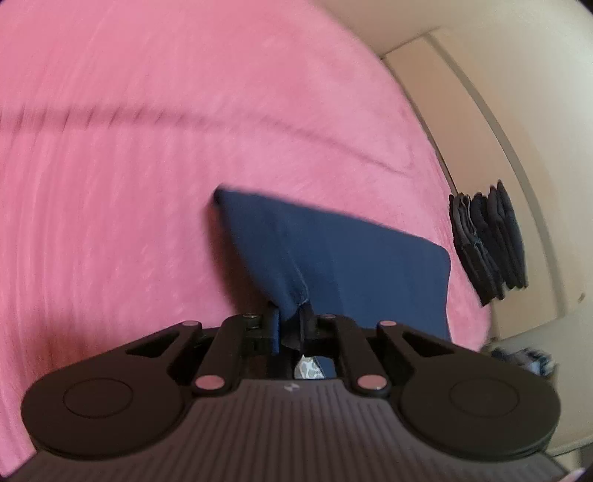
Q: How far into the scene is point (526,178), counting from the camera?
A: Approx. 823 mm
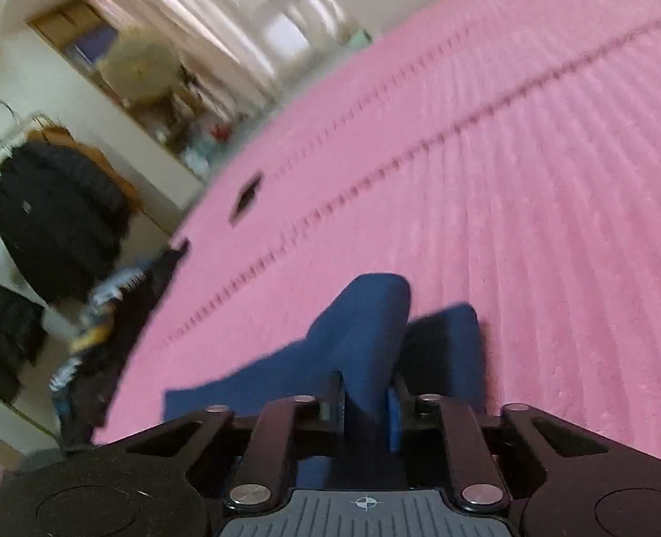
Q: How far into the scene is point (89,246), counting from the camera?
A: Approx. 1368 mm
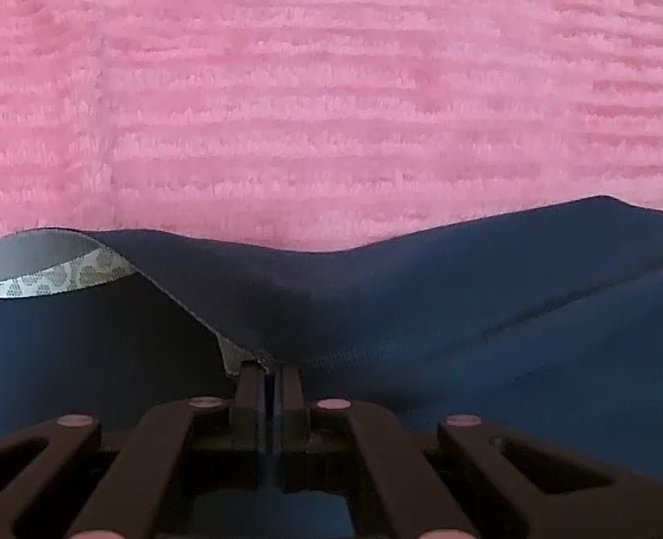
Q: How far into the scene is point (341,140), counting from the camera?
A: Approx. 235 mm
